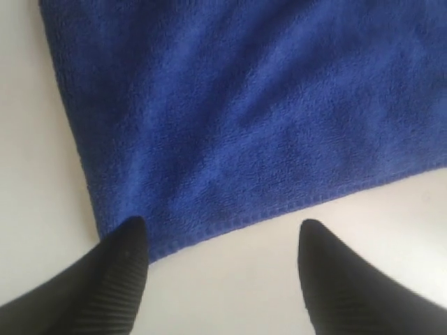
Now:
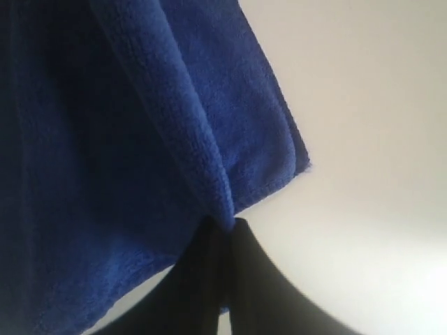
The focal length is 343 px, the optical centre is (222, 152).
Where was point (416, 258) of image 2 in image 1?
out of view
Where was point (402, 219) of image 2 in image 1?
out of view
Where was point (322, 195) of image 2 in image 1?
out of view
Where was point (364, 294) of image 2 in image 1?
out of view
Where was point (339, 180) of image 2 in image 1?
out of view
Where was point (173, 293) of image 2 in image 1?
on the gripper
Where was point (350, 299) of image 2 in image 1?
out of view
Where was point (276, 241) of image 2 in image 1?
out of view
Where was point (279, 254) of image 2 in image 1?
out of view
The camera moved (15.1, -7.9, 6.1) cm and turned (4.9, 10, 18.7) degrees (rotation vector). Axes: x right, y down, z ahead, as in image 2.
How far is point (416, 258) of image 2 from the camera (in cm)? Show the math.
Match in image 1: out of view, so can't triangulate
Depth ≈ 24.1 cm
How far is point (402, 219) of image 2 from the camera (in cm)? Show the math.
Match in image 1: out of view, so can't triangulate
Depth ≈ 24.1 cm
